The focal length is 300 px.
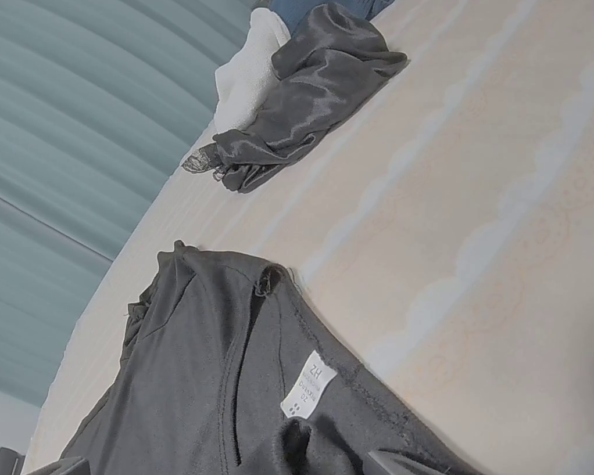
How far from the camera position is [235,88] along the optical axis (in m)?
0.35

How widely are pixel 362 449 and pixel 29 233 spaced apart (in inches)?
74.50

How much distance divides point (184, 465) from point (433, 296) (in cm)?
16.4

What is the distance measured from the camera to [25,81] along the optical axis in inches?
40.73

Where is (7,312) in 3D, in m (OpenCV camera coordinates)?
(-1.833, 0.385, 1.318)

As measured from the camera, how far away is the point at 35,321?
1.43 metres

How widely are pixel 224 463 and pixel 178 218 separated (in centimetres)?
49.5

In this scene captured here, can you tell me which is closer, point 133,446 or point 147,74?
point 133,446

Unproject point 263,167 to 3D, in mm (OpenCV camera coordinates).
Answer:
(-33, -74, 322)

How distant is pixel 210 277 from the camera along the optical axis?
24.7 centimetres

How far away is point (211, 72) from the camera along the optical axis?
55.59 inches

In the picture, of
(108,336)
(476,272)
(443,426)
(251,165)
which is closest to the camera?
(443,426)

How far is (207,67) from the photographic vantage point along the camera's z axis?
1.40 metres

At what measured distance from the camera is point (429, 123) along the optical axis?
18.5 cm

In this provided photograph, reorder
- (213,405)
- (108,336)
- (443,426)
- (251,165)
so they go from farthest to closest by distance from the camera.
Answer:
(108,336)
(251,165)
(213,405)
(443,426)

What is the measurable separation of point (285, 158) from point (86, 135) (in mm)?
1468

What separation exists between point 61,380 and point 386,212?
1088 mm

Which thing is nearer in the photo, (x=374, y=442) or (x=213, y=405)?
(x=374, y=442)

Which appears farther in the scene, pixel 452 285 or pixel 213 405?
pixel 213 405

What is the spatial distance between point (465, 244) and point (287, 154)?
19.9 centimetres

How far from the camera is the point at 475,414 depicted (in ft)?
0.27

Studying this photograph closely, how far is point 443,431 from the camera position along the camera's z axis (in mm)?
84

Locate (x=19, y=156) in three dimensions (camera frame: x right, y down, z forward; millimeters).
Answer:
(-1344, -507, 1132)
